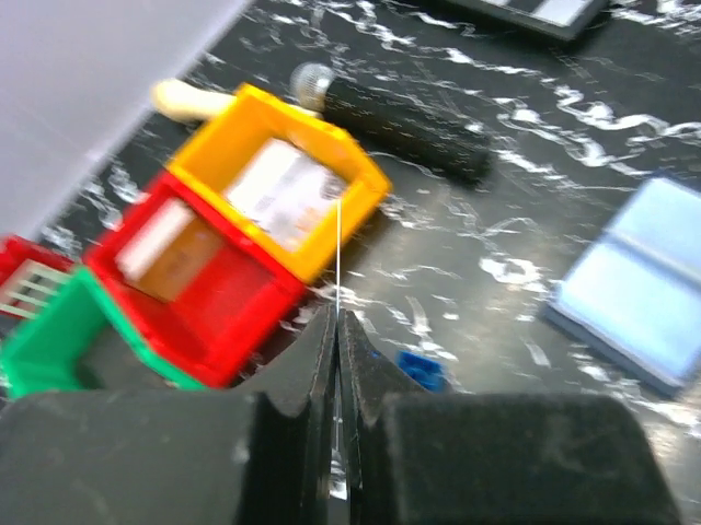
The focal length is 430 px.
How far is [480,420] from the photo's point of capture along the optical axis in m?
0.03

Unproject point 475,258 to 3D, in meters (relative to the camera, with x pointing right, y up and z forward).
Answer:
(0.116, 0.006, 0.372)

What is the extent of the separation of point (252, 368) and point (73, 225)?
34.6 cm

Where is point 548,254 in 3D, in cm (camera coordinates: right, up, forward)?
(17.1, 1.0, 35.4)

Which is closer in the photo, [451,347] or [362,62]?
[451,347]

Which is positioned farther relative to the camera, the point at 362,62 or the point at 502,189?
the point at 362,62

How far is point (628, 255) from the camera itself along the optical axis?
0.33m

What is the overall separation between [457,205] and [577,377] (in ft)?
0.57

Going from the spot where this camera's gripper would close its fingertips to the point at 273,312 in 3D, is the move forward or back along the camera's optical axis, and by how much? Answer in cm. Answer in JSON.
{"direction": "forward", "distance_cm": 22.6}

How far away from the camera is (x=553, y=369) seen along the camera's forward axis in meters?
0.32

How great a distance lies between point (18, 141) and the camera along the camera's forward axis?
20.50 inches

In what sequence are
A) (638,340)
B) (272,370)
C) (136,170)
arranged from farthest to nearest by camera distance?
(136,170) > (638,340) > (272,370)

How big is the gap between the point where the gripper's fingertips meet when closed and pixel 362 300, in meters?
0.24

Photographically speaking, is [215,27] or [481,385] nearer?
[481,385]

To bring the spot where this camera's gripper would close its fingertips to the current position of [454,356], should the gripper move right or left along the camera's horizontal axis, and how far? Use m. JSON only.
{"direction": "right", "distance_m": 0.092}

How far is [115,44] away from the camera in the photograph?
54.1cm

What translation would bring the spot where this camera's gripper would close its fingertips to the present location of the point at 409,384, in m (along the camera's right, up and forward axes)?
(0.015, -0.005, -0.066)

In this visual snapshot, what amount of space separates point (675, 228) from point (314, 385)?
363 mm

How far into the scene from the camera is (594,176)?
36.5 centimetres

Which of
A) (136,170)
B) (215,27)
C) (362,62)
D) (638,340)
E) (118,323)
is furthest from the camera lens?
(215,27)

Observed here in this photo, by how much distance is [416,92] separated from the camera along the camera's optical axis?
46.1 cm

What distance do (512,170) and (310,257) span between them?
201 mm

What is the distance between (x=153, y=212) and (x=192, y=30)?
0.33 metres

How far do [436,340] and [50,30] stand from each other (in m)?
0.55

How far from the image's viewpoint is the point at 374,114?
1.391ft

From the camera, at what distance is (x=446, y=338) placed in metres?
0.35

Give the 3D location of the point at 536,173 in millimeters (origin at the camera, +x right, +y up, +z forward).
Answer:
(174, 83, 384)
